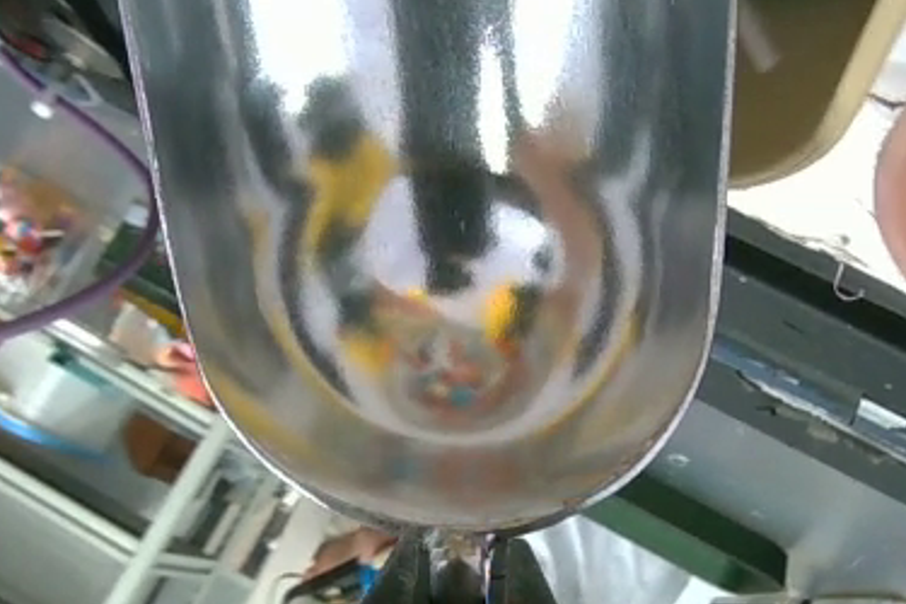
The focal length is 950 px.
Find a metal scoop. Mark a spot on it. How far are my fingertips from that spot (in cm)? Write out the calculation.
Where the fingertips would meet: at (472, 551), depth ≈ 14.9 cm
Metal scoop: at (433, 68), depth ≈ 8.7 cm
Forward = object depth - fingertip depth = 8.7 - 14.9 = -6.2 cm
Right of the fingertips ≈ -0.1 cm
Down from the fingertips ≈ -5.3 cm
Distance = sqrt(forward^2 + right^2 + down^2) = sqrt((-6.2)^2 + (-0.1)^2 + (-5.3)^2) = 8.2 cm
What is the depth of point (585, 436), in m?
0.11
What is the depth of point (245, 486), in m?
2.39
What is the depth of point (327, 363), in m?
0.10
